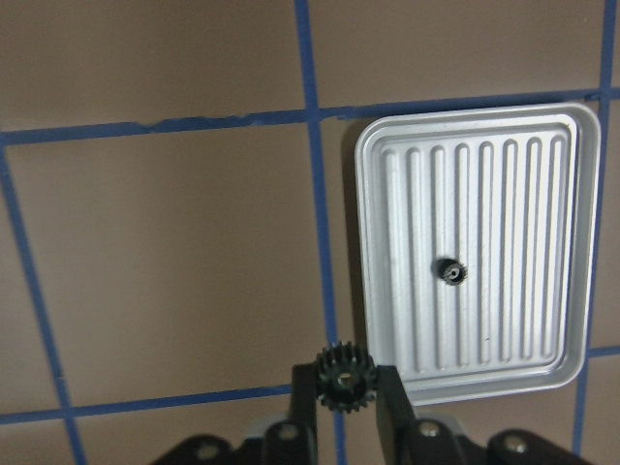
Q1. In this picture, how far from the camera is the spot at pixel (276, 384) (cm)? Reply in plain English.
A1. Roughly 40.8 centimeters.

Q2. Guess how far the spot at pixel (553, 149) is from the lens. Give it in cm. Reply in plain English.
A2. Maybe 36.8 centimeters.

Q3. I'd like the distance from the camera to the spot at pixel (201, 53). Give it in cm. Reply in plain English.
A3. Its depth is about 33.0 centimeters.

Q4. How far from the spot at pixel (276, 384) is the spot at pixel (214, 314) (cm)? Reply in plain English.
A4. roughly 8.7 centimeters

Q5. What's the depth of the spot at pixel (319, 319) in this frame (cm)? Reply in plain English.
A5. Estimated at 39.4 centimeters.

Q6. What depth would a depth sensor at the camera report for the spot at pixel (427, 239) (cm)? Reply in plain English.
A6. Estimated at 38.0 centimeters.

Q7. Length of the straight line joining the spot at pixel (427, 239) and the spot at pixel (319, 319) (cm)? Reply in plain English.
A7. Looks like 11.6 centimeters.

